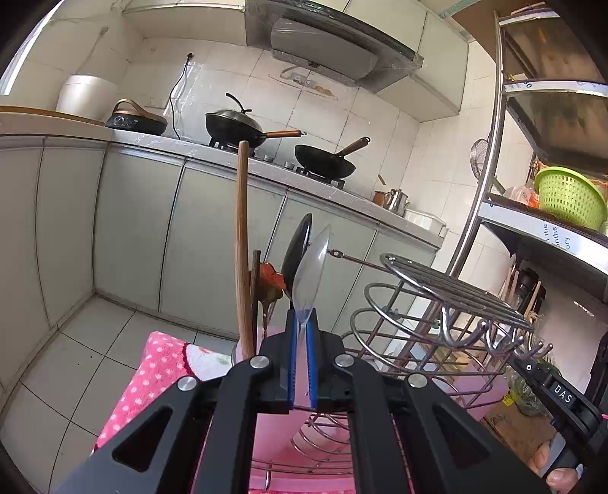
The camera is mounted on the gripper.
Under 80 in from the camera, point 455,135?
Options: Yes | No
Yes
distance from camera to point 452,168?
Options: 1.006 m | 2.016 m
1.006 m
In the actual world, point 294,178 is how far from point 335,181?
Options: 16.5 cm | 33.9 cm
33.9 cm
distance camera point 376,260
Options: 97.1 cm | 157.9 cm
97.1 cm
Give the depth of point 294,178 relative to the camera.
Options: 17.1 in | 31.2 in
31.2 in
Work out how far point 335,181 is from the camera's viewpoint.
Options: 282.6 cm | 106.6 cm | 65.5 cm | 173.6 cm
106.6 cm
